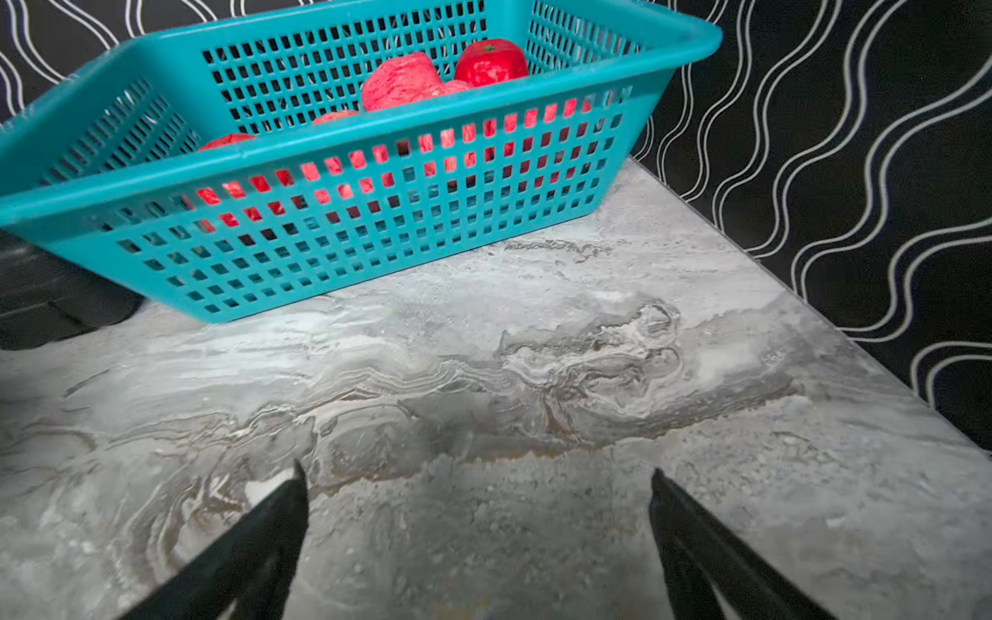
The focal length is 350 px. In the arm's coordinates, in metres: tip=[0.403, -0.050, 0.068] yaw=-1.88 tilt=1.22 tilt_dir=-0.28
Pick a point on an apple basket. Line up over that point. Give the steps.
Apple basket: pixel (375, 215)
Spot straight below the gripper: (493, 547)
Error right in the picture: about -0.061 m
Error up in the picture: about 0.135 m
Picture right, in the arm's axes = (cos(yaw), sin(yaw)) = (cos(-1.88), sin(-1.88)) = (-0.304, -0.953)
Picture up, in the arm's axes = (-sin(yaw), cos(yaw)) = (0.953, -0.304)
Move = error right * picture right + error up * picture up = -0.061 * (-0.304, -0.953) + 0.135 * (0.953, -0.304) = (0.147, 0.017) m
Target = tip + move = (0.403, -0.050) + (0.147, 0.017) = (0.550, -0.033) m
Length of the move = sqrt(0.147^2 + 0.017^2) = 0.148 m
Lined up before moving (within 0.02 m)? 0.148 >= 0.02, so no
